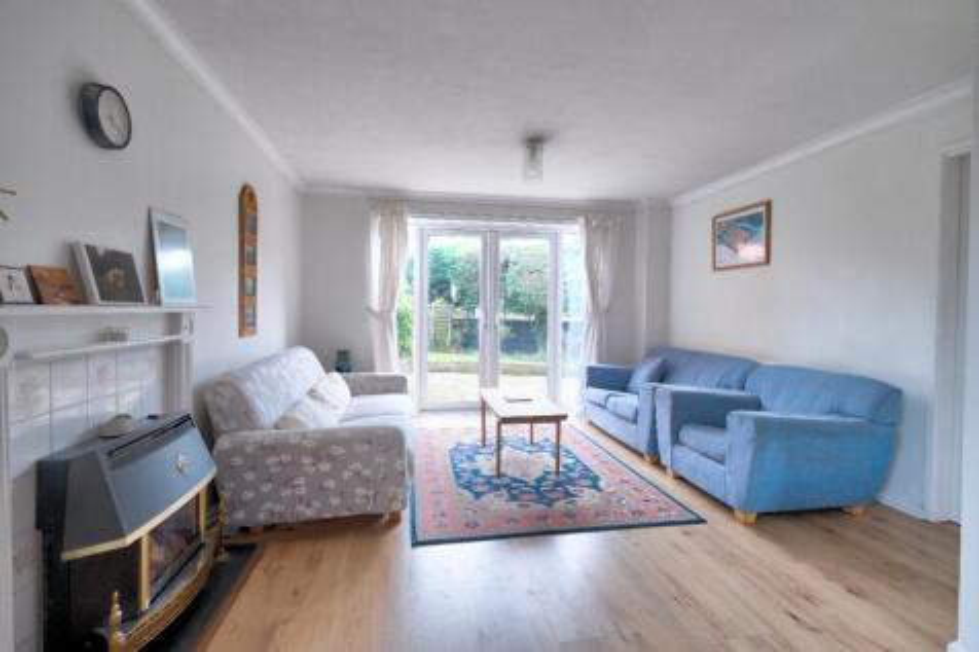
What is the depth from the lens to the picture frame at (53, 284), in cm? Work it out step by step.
Edges: (26, 266), (81, 301)
True size parallel to the image plane ≈ 19.7 cm
Size in the image = √((81 − 26)² + (301 − 266)²) = 65 px
Focal length ≈ 430 px
Depth = focal length × true size ÷ size in the image = 430 × 19.7 ÷ 65 = 130.3 cm
